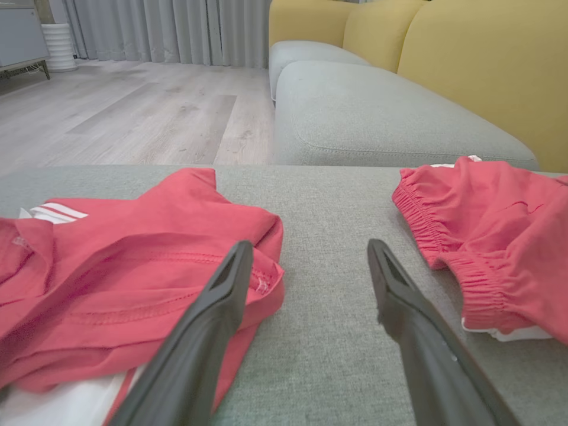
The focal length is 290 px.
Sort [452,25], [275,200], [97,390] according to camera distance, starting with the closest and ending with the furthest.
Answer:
1. [97,390]
2. [275,200]
3. [452,25]

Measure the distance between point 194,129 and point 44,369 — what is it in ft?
5.016

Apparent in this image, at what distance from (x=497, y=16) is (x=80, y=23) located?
365.1 cm

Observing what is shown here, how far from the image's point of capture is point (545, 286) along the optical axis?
0.150 m

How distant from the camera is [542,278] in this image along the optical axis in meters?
0.156

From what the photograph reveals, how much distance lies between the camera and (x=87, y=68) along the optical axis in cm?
272.0

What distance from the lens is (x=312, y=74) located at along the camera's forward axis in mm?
1041

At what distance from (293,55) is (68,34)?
212.7 cm

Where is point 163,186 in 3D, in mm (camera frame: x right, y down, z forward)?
(-80, -18, 202)

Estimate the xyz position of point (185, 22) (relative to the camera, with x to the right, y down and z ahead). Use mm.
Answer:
(-989, -1929, 3040)

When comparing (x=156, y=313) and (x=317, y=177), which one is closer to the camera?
(x=156, y=313)

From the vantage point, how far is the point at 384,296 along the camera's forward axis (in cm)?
8.3

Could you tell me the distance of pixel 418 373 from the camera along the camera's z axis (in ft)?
0.210

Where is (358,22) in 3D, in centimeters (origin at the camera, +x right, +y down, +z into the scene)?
(52.6, -134.8, 204.0)

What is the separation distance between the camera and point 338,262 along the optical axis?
0.675 feet

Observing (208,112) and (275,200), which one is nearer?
(275,200)

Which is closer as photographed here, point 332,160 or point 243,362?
point 243,362

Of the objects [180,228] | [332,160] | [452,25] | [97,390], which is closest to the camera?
[97,390]

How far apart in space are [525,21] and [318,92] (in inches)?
22.73

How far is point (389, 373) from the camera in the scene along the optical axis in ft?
0.464

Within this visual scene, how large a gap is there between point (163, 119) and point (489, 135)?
1.553 metres

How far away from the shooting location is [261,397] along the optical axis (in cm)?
13.2

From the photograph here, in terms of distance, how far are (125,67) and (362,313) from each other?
3415 mm
